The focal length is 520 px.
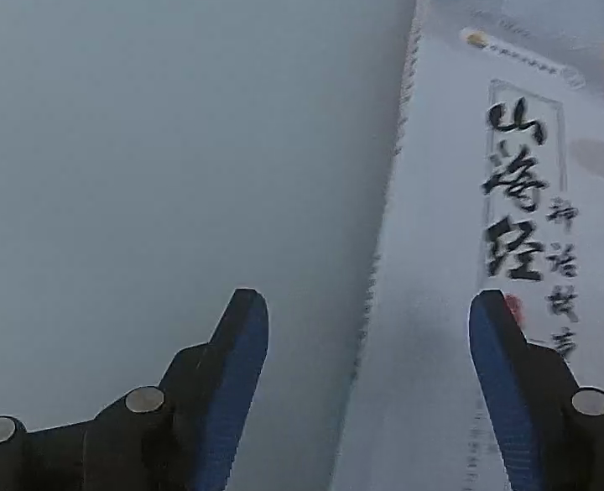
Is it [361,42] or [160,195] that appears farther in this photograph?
[361,42]

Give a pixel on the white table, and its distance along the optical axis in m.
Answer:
[34,114], 0.153 m

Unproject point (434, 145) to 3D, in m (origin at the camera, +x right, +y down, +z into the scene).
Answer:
(0.040, -0.030, 0.151)

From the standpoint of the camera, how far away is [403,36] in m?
0.193

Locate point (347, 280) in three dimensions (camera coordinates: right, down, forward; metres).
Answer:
(0.013, 0.010, 0.148)

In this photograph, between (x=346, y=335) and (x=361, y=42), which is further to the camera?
(x=361, y=42)

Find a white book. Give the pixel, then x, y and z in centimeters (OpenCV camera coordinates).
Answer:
(538, 198), at (7.4, -1.3, 15.0)

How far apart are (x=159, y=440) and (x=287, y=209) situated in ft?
0.295

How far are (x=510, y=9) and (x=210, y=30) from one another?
0.135 m

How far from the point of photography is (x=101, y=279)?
0.138 metres

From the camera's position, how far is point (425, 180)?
14.6cm

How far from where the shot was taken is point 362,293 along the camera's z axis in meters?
0.147

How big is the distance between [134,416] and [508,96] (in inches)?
6.01

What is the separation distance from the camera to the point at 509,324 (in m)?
0.098

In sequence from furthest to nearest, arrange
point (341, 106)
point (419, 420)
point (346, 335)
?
point (341, 106) → point (346, 335) → point (419, 420)

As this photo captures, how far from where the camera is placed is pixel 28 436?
0.259 ft

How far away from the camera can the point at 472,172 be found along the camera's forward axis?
149 mm

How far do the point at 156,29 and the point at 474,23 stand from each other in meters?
0.125

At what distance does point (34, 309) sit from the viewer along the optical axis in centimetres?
13.1
